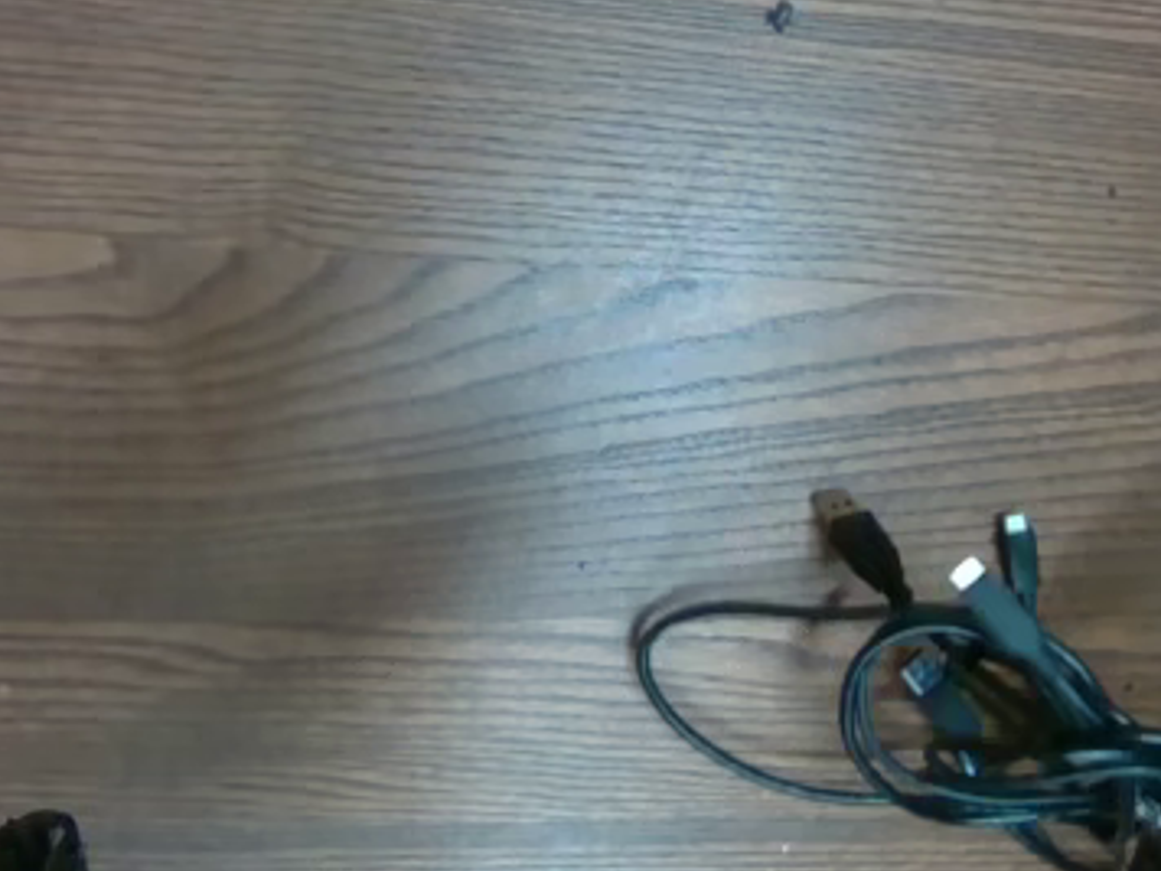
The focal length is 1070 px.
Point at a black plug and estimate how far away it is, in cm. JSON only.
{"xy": [856, 533], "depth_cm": 37.9}
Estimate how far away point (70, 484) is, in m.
0.337
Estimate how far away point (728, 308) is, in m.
0.364
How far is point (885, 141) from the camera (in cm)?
36.6
